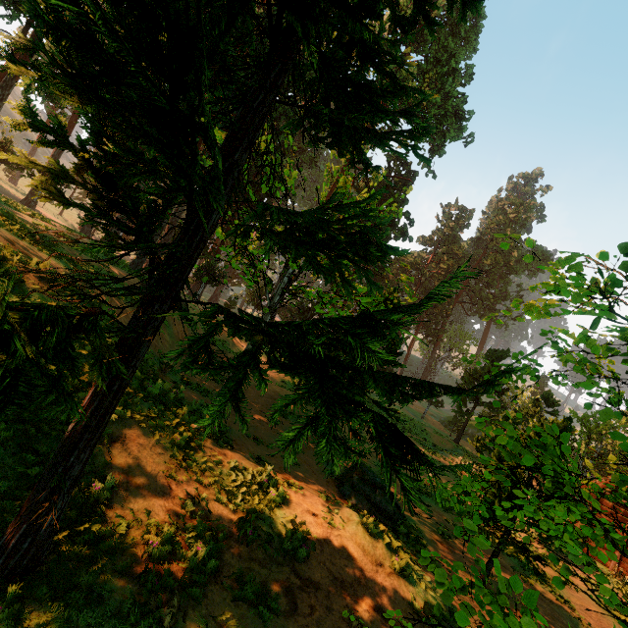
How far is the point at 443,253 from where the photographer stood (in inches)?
2260

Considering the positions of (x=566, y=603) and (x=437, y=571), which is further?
(x=566, y=603)

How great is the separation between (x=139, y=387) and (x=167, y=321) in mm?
9318

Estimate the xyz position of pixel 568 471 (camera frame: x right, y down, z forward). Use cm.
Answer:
(366, 226, 451)

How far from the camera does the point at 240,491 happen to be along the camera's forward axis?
8203 mm

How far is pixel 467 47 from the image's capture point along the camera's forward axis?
3675cm

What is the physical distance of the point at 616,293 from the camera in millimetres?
5688

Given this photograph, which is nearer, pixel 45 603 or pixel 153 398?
pixel 45 603

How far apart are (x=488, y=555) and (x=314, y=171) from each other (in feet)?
248

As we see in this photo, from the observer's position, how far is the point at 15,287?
8.00m

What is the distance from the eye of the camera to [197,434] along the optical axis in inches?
386

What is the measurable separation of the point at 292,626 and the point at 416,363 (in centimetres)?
7772

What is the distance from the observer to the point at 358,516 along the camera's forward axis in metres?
8.86

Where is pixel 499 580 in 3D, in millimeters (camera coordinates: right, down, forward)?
(1234, 1768, 2084)

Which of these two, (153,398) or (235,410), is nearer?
(235,410)

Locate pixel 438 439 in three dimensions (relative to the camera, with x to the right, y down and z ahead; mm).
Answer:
(12483, 12582, 31578)

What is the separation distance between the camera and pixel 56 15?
8.43 ft

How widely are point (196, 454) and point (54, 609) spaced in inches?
175

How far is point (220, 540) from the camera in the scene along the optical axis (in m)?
6.57

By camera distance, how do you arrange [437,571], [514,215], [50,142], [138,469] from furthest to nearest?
[514,215] > [138,469] > [50,142] > [437,571]

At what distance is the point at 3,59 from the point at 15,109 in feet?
2.85

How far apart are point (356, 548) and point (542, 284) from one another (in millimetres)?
8980

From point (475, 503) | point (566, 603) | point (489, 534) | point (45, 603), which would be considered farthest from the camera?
point (566, 603)
